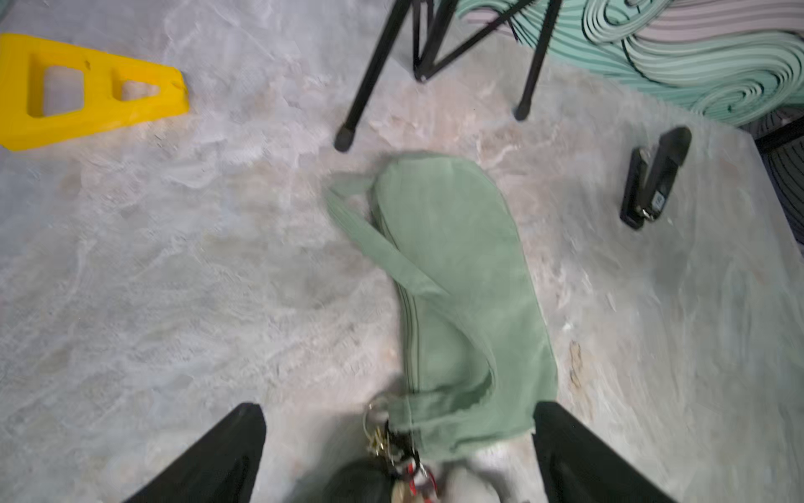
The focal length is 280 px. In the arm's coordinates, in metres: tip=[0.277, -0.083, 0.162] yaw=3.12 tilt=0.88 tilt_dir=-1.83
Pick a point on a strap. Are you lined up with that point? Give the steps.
Strap: pixel (417, 411)
Spot straight below the gripper: (345, 392)
Offset right in the image ≈ 0.061 m
Offset up in the image ≈ -0.016 m
Image right, in the arm's axes = (cos(yaw), sin(yaw)) = (cos(3.12), sin(3.12)) = (-1.000, 0.022)
Image up, in the arm's axes = (-sin(yaw), cos(yaw)) = (-0.022, -1.000)
Move = offset right × image right + offset up × image up = 0.061 × (-1.000, 0.022) + (-0.016) × (-0.022, -1.000) = (-0.061, 0.017) m
Goal = tip + move = (0.277, -0.083) + (-0.061, 0.017) = (0.216, -0.066) m
Length of the move = √((-0.061)² + 0.017²) = 0.063 m
Lined up (within 0.02 m)? 0.063 ≥ 0.02, so no
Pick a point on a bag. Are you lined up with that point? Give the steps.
Bag: pixel (448, 248)
Spot straight below the gripper: (345, 392)
Offset right in the image ≈ 0.101 m
Offset up in the image ≈ 0.130 m
Image right, in the arm's axes = (cos(yaw), sin(yaw)) = (cos(3.12), sin(3.12)) = (-1.000, 0.022)
Image up, in the arm's axes = (-sin(yaw), cos(yaw)) = (-0.022, -1.000)
Move = offset right × image right + offset up × image up = 0.101 × (-1.000, 0.022) + 0.130 × (-0.022, -1.000) = (-0.104, -0.128) m
Goal = tip + move = (0.277, -0.083) + (-0.104, -0.128) = (0.173, -0.211) m
Length of the move = √((-0.104)² + (-0.128)²) = 0.165 m
Lined up (within 0.02 m)? 0.165 ≥ 0.02, so no
